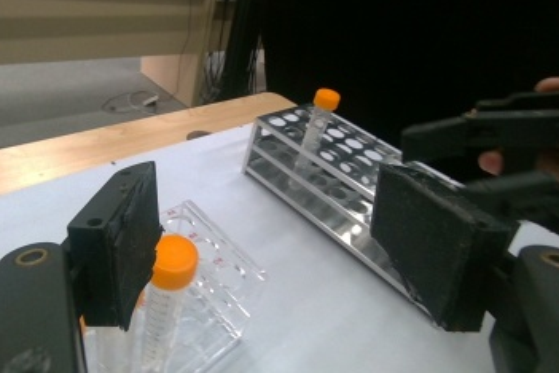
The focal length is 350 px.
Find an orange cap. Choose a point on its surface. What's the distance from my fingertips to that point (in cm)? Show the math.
Where the fingertips would meet: pixel (260, 204), depth ≈ 11.4 cm
Orange cap: pixel (175, 265), depth ≈ 13.7 cm
Ahead = object depth - fingertip depth = 13.7 - 11.4 = 2.3 cm
Right of the fingertips ≈ -3.1 cm
Down from the fingertips ≈ 2.6 cm
Total distance = √(ahead² + right² + down²) = √(2.3² + (-3.1)² + 2.6²) = 4.7 cm
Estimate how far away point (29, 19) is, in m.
1.26
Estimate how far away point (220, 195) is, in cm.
36.7
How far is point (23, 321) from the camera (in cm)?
5.1
